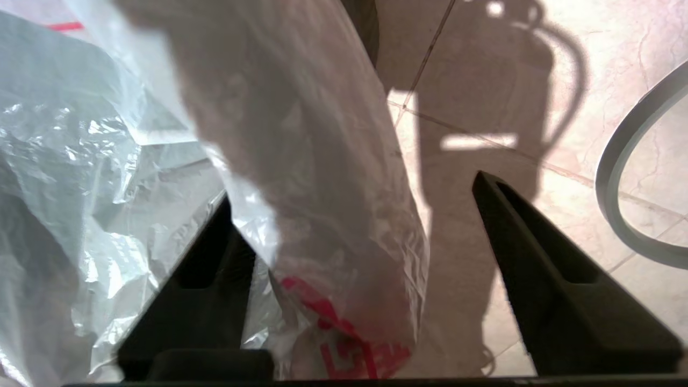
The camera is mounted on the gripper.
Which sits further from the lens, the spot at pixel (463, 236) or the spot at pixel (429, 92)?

The spot at pixel (463, 236).

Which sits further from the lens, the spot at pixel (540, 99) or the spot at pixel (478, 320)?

The spot at pixel (478, 320).

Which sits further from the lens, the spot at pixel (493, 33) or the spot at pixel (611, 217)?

The spot at pixel (611, 217).

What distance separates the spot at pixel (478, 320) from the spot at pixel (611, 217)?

224 mm.

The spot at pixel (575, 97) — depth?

285 mm.

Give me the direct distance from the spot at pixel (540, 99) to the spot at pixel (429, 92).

94 mm.

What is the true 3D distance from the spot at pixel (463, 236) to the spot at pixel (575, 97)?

181 mm.

